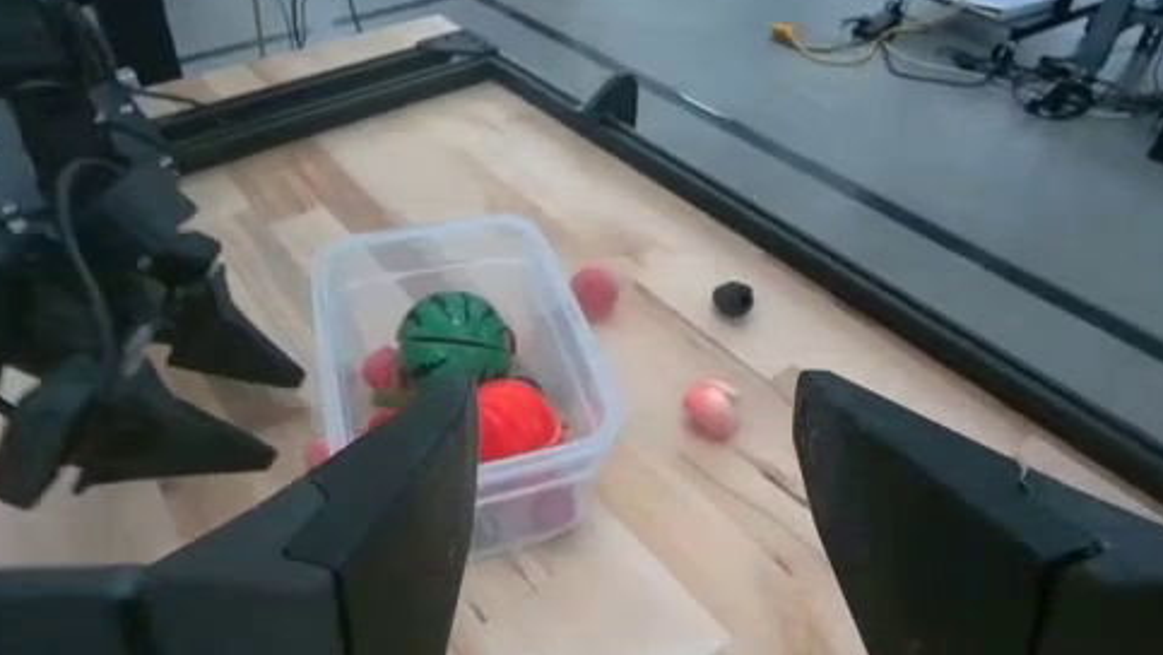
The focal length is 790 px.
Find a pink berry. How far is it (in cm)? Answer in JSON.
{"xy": [713, 396], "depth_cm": 42.1}
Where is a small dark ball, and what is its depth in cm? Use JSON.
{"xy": [735, 294], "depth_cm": 50.2}
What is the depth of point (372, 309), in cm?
43.9
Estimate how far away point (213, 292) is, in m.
0.42
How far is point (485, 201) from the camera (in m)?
0.60
